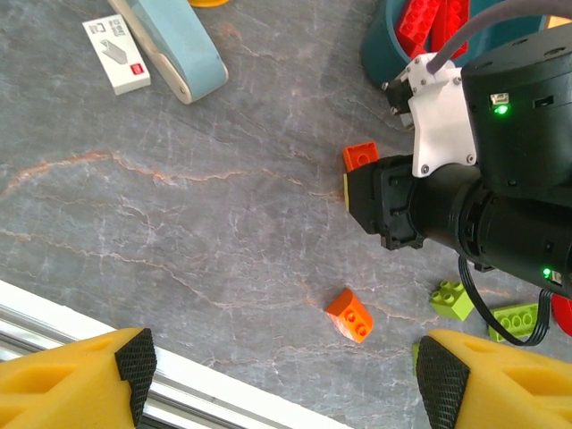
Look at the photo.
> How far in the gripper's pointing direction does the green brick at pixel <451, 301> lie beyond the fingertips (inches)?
roughly 7.8 in
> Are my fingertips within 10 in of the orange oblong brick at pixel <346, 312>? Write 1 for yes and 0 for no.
1
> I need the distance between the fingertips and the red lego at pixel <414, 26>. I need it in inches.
roughly 14.6 in
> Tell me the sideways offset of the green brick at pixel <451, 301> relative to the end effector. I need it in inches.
right by 6.2 in
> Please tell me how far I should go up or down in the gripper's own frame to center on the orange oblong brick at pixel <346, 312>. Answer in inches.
down by 5.3 in
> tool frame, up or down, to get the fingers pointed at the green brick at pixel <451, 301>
down
